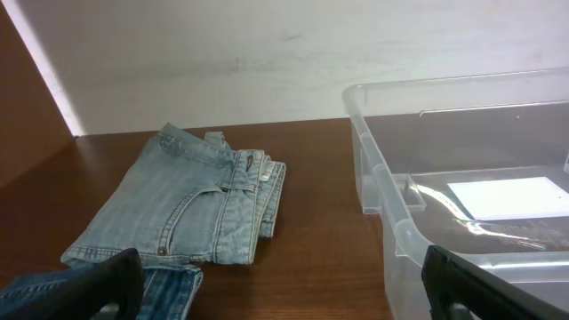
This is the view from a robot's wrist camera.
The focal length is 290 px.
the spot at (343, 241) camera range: 12.6 inches.
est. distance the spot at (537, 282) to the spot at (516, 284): 0.4 inches.
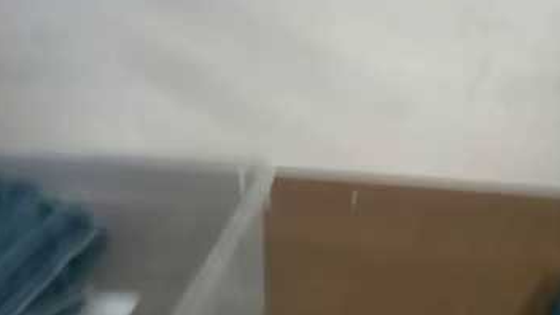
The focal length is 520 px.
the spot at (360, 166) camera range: 26.2 inches.
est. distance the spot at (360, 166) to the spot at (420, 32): 7.3 inches.
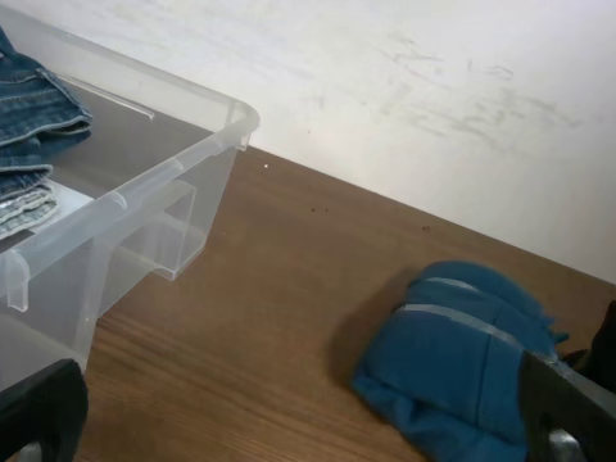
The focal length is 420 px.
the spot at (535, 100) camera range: 21.5 inches.
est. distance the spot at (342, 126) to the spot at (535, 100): 9.8 inches.
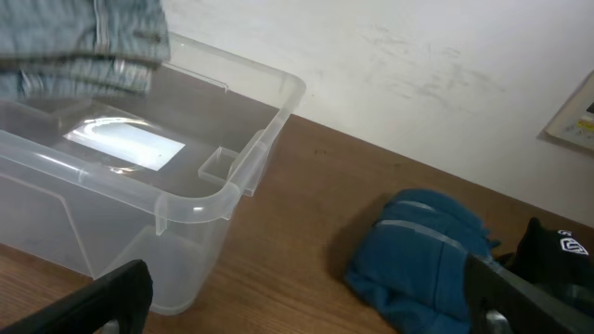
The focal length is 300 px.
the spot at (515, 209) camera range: 22.6 inches.
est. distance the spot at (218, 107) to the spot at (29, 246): 9.6 inches.
